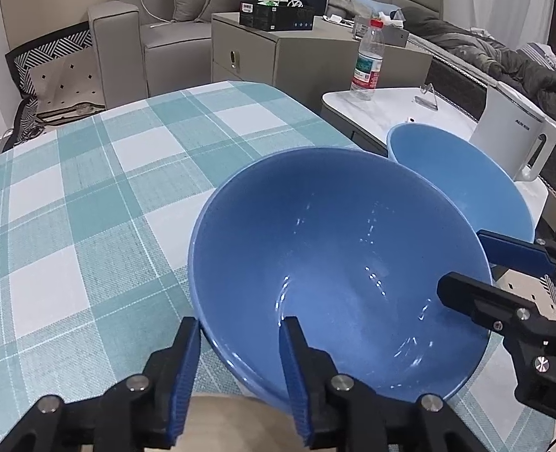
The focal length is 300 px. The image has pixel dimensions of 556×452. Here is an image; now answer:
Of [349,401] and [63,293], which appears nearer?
[349,401]

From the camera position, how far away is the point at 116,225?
0.254 meters

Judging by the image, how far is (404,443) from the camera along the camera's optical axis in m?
0.062

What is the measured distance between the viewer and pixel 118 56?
924 mm

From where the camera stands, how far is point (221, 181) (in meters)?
0.311

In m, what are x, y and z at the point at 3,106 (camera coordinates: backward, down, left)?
(-0.930, -0.634, 1.305)

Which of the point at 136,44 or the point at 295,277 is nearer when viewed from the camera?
the point at 295,277

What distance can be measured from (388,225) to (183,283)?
161 millimetres

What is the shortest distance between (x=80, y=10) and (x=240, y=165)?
1.794 meters

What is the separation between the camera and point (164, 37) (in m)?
1.053

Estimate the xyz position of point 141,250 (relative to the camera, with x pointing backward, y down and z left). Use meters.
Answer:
(-0.241, 0.020, 0.117)

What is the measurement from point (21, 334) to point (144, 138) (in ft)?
0.912

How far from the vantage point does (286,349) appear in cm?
10.1

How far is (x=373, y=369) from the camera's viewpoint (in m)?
0.168

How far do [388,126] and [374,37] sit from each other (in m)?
0.243

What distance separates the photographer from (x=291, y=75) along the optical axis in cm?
72.8

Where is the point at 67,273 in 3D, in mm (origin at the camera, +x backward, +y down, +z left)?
(-212, 38, 180)

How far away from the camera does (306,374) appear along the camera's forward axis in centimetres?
8.3

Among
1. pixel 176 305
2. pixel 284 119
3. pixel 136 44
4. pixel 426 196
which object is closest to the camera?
pixel 426 196

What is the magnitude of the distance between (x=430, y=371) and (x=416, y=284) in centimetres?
6.7

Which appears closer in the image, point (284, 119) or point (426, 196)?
point (426, 196)

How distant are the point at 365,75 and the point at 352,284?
2.218ft

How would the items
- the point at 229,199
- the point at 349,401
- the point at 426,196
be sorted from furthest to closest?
the point at 426,196, the point at 229,199, the point at 349,401
